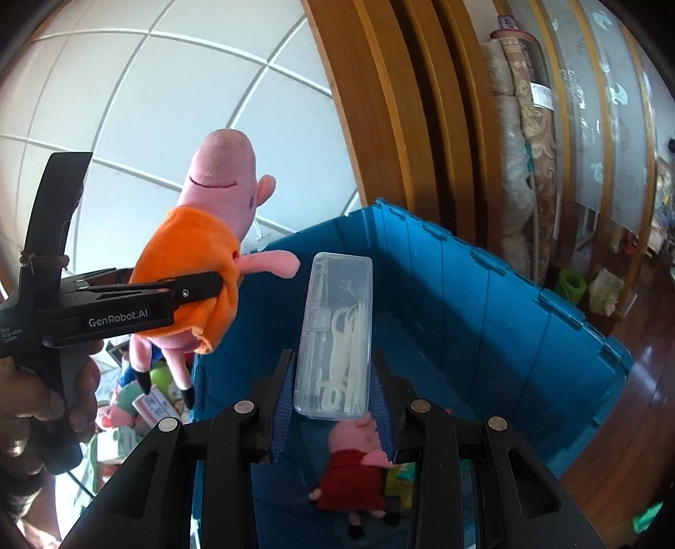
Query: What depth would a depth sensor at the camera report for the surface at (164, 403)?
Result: 52.6 centimeters.
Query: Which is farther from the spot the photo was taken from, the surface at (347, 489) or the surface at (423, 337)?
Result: The surface at (423, 337).
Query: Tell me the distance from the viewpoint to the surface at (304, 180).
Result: 74.1 centimeters.
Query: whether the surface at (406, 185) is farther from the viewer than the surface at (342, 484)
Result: Yes.
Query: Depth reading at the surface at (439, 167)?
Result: 68.7 centimeters.
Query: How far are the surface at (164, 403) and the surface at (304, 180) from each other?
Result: 74.8 centimeters.
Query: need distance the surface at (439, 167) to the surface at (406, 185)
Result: 13.3 centimeters.
